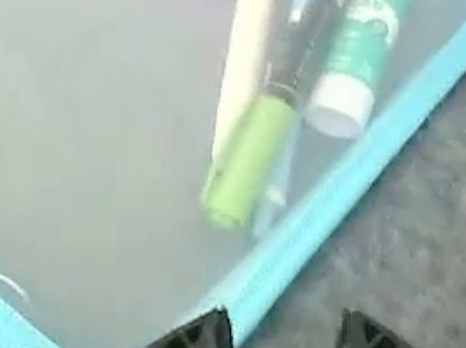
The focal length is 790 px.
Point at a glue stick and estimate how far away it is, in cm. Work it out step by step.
Location: (342, 100)
Edge pixels: (345, 13), (396, 31)
Size in pixels = sqrt((396 - 345)**2 + (31 - 13)**2) = 54 px
Real size ~ 1.9 cm
Distance from the camera = focal length * real size / size in pixels = 790 * 1.9 / 54 = 27.8 cm
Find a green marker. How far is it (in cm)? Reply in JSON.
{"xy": [247, 156], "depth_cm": 24.5}
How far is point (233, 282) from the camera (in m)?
0.228
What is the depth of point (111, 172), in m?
0.232
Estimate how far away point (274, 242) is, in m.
0.233
